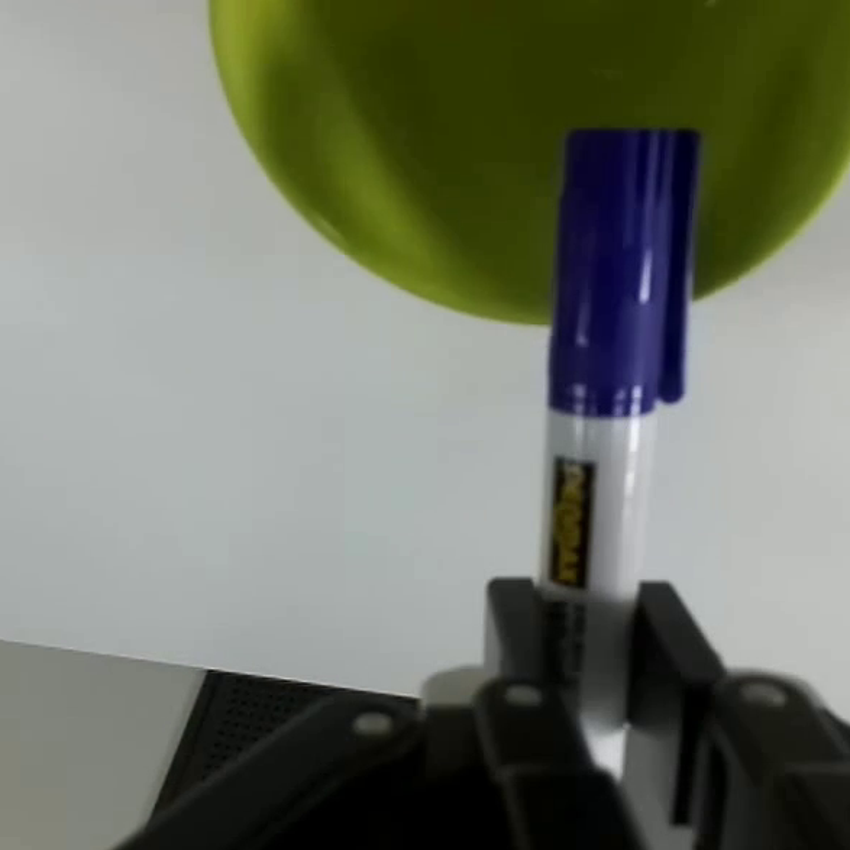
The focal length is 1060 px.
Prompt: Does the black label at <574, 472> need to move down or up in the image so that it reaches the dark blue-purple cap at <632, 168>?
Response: up

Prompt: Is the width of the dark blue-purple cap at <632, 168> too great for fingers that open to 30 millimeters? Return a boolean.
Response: false

